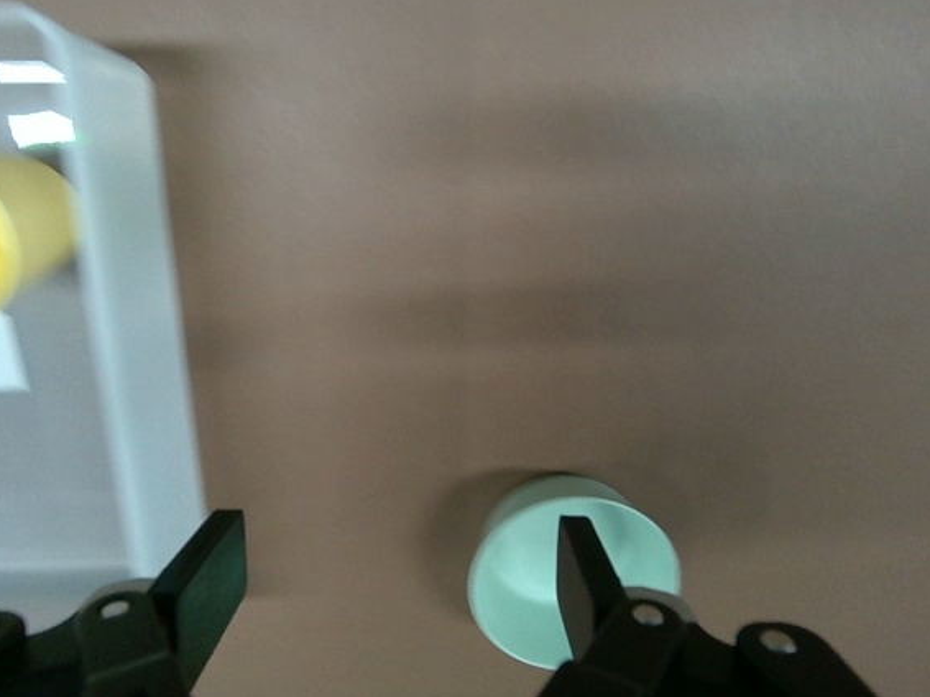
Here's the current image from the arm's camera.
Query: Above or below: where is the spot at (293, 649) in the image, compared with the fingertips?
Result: below
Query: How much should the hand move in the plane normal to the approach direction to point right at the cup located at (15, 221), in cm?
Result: 16.9 to the left / 9.4 up
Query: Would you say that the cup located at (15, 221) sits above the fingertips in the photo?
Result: yes
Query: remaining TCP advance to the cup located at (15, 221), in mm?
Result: 108
